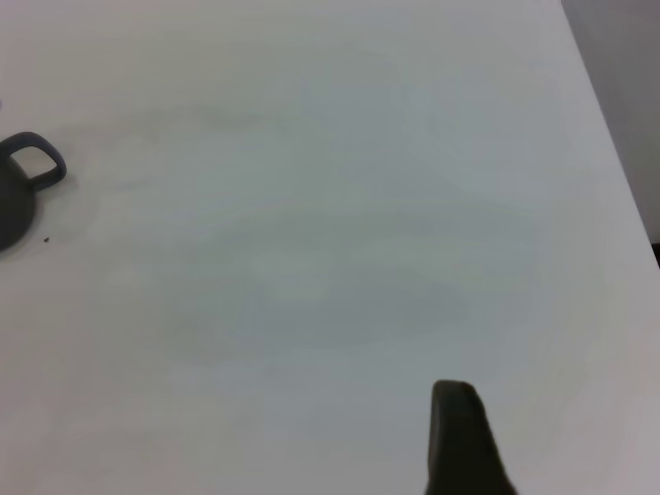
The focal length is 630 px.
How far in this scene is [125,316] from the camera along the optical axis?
1.690ft

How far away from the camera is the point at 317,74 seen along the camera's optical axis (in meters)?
0.649

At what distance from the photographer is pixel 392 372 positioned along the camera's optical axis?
49.4cm

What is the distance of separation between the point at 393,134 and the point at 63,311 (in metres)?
0.338

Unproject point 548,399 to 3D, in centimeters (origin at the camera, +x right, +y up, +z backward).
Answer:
(17.2, -11.3, -48.5)

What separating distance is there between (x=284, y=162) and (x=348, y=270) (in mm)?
129

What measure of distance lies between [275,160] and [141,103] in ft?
0.497

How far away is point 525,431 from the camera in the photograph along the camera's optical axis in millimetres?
473

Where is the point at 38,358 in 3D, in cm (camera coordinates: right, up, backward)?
(-22.4, -8.3, -49.7)

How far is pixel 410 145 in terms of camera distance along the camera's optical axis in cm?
60.5

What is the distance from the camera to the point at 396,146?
0.604 m

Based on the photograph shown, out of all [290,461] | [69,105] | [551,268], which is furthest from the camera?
[69,105]

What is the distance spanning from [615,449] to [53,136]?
1.826 feet

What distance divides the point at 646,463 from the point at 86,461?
40.8 cm

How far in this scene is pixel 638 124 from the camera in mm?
829

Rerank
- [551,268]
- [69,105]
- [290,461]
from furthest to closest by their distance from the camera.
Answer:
[69,105] → [551,268] → [290,461]

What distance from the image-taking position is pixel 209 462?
0.459 meters

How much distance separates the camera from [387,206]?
570mm

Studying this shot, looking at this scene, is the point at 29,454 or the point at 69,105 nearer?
the point at 29,454

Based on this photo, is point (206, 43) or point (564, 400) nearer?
point (564, 400)

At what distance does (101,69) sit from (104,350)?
30.8 cm

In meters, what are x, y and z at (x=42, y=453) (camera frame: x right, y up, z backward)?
(-0.205, -0.146, -0.462)

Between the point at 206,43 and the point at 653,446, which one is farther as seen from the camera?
the point at 206,43
